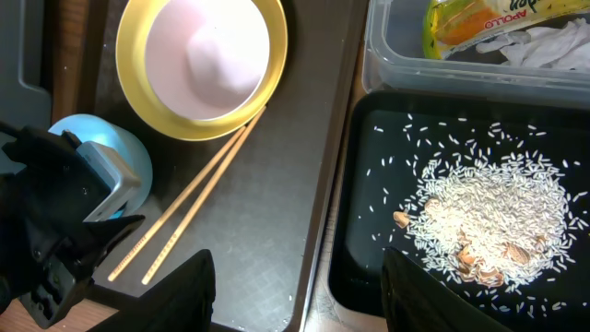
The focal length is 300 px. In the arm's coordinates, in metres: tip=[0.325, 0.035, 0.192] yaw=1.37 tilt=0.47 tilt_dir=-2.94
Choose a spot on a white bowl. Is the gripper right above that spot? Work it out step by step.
White bowl: at (207, 46)
Where the gripper would land: (333, 200)
Error right in the image: about -0.129 m
Error up in the image: about 0.156 m
Image right, in the arm's axes = (cos(yaw), sin(yaw)) = (cos(1.37), sin(1.37)) = (0.199, 0.980)
Image up, in the arm's axes = (-sin(yaw), cos(yaw)) = (-0.980, 0.199)
Move = error right * image right + error up * image up = -0.129 * (0.199, 0.980) + 0.156 * (-0.980, 0.199) = (-0.179, -0.095) m
Goal = tip + move = (0.325, 0.035) + (-0.179, -0.095) = (0.146, -0.060) m
Length of the move = sqrt((-0.179)^2 + (-0.095)^2) = 0.203 m
Lined up (within 0.02 m)? 0.203 >= 0.02, so no
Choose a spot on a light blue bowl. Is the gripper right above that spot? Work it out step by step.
Light blue bowl: at (87, 125)
Where the gripper would land: (333, 200)
Error right in the image: about -0.239 m
Error up in the image: about 0.071 m
Image right, in the arm's axes = (cos(yaw), sin(yaw)) = (cos(1.37), sin(1.37)) = (0.199, 0.980)
Image up, in the arm's axes = (-sin(yaw), cos(yaw)) = (-0.980, 0.199)
Move = error right * image right + error up * image up = -0.239 * (0.199, 0.980) + 0.071 * (-0.980, 0.199) = (-0.117, -0.220) m
Goal = tip + move = (0.325, 0.035) + (-0.117, -0.220) = (0.208, -0.185) m
Length of the move = sqrt((-0.117)^2 + (-0.220)^2) = 0.249 m
Lined up (within 0.02 m)? 0.249 >= 0.02, so no
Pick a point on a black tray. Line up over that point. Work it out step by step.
Black tray: at (383, 107)
Where the gripper would land: (333, 200)
Error right in the image: about 0.046 m
Error up in the image: about 0.088 m
Image right, in the arm's axes = (cos(yaw), sin(yaw)) = (cos(1.37), sin(1.37)) = (0.199, 0.980)
Image up, in the arm's axes = (-sin(yaw), cos(yaw)) = (-0.980, 0.199)
Move = error right * image right + error up * image up = 0.046 * (0.199, 0.980) + 0.088 * (-0.980, 0.199) = (-0.077, 0.063) m
Goal = tip + move = (0.325, 0.035) + (-0.077, 0.063) = (0.248, 0.098) m
Length of the move = sqrt((-0.077)^2 + 0.063^2) = 0.099 m
Lined up to begin with (within 0.02 m)? 0.099 >= 0.02, so no
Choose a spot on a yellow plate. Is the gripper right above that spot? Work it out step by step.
Yellow plate: at (181, 128)
Where the gripper would land: (333, 200)
Error right in the image: about -0.155 m
Error up in the image: about 0.070 m
Image right, in the arm's axes = (cos(yaw), sin(yaw)) = (cos(1.37), sin(1.37)) = (0.199, 0.980)
Image up, in the arm's axes = (-sin(yaw), cos(yaw)) = (-0.980, 0.199)
Move = error right * image right + error up * image up = -0.155 * (0.199, 0.980) + 0.070 * (-0.980, 0.199) = (-0.099, -0.138) m
Goal = tip + move = (0.325, 0.035) + (-0.099, -0.138) = (0.226, -0.103) m
Length of the move = sqrt((-0.099)^2 + (-0.138)^2) = 0.170 m
Lined up (within 0.02 m)? 0.170 >= 0.02, so no
